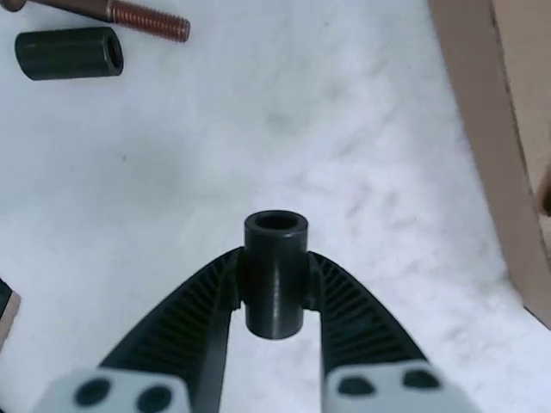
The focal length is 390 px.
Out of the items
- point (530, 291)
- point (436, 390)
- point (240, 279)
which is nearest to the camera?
point (436, 390)

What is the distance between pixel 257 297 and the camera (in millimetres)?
124

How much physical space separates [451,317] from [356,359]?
0.435ft

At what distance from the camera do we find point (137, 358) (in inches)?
3.35

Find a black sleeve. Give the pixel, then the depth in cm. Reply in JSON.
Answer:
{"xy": [275, 274], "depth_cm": 12.0}

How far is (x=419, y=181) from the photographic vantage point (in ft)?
0.583

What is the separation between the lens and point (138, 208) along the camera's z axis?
0.175 meters

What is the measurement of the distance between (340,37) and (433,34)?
39 mm

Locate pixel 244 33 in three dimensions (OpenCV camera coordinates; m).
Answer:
(-0.015, -0.071, 0.159)

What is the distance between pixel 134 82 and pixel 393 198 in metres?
0.124

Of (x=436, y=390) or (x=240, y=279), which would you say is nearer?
(x=436, y=390)

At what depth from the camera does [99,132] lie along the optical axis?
16.6 cm

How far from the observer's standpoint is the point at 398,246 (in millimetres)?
185

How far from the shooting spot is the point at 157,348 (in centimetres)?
8.8

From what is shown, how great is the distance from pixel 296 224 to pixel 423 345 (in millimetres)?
118

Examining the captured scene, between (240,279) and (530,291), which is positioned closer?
(240,279)

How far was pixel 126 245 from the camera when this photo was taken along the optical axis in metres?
0.180

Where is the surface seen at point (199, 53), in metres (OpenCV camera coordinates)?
(-0.034, -0.063, 0.160)
